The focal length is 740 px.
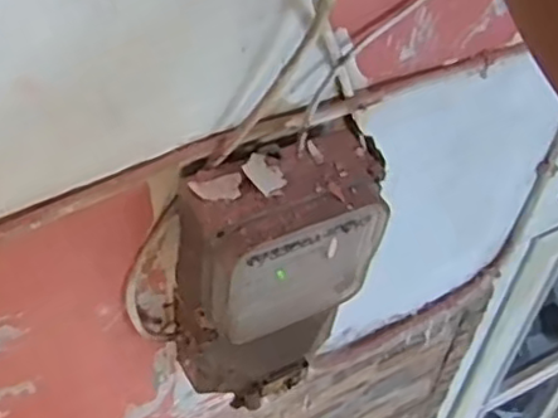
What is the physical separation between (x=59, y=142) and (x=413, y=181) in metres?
0.404

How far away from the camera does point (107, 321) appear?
21.05 inches

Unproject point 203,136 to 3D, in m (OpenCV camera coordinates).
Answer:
(-0.047, -0.045, 0.466)

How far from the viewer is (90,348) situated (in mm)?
549

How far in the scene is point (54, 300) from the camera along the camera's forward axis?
1.613 ft

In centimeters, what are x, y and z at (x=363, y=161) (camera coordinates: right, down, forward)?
(5.5, -3.0, 48.6)

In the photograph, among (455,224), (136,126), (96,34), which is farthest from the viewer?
(455,224)

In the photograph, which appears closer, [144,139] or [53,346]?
[144,139]

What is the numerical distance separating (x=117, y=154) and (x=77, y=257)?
3.11 inches

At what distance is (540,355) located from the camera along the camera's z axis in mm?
1132

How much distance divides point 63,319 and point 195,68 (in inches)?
7.96

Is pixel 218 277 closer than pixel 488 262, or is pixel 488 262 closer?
pixel 218 277

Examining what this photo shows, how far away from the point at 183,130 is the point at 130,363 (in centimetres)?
22.6

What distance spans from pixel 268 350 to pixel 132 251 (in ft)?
0.564

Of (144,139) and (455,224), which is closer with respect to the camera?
(144,139)

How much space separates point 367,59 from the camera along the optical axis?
49.7 cm

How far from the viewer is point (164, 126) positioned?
0.451 m

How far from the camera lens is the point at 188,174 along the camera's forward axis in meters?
0.475

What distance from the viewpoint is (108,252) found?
488mm

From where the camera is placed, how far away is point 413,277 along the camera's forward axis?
2.533ft

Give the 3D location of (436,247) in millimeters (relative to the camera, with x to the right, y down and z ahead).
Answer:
(163, 40, 765)

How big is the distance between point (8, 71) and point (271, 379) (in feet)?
1.042

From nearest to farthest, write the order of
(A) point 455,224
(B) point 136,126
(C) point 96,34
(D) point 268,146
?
1. (C) point 96,34
2. (B) point 136,126
3. (D) point 268,146
4. (A) point 455,224
